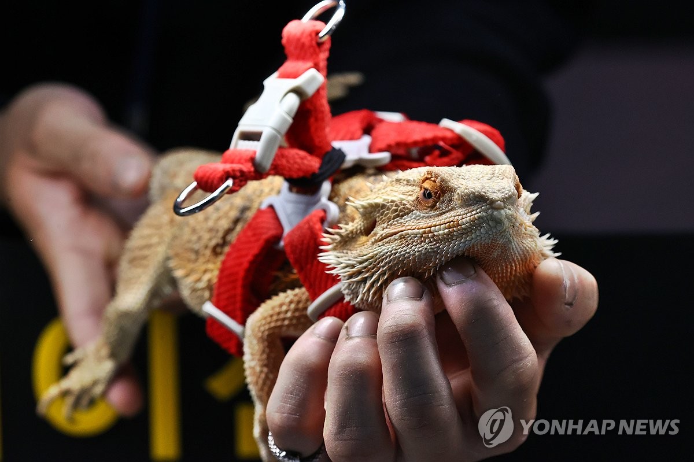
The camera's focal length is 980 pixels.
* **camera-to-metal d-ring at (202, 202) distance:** 29.8 centimeters
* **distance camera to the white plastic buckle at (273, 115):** 31.2 centimeters
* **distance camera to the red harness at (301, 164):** 33.4 centimeters
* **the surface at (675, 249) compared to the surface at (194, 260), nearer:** The surface at (675, 249)
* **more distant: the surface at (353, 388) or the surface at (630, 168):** The surface at (630, 168)
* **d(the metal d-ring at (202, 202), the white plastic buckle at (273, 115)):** 3.8 centimeters
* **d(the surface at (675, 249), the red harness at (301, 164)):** 13.0 centimeters
